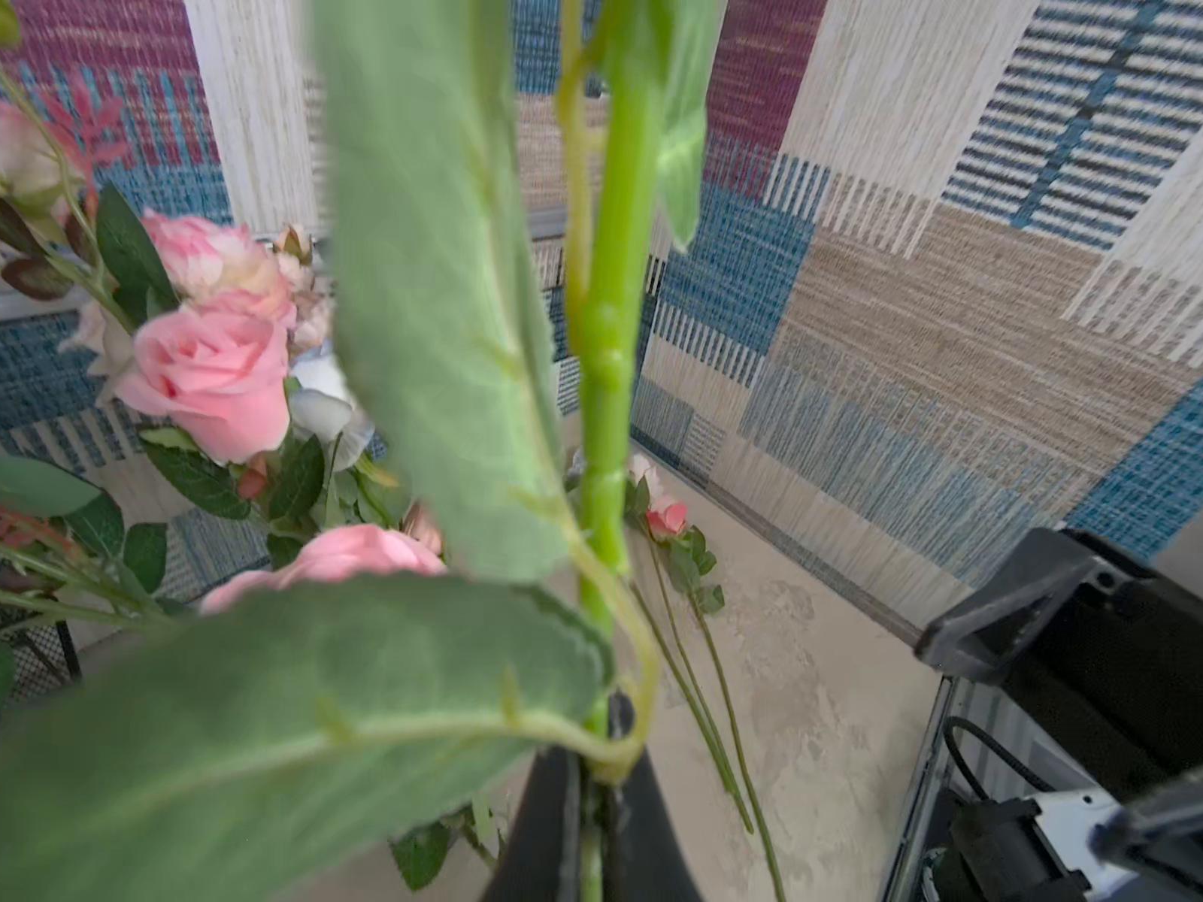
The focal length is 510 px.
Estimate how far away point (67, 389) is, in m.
0.442
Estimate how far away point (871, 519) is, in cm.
75.4
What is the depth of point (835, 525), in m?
0.799
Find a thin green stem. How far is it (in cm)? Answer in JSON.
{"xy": [765, 837], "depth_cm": 51.1}
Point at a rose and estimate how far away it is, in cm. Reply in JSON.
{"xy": [209, 370], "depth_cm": 19.2}
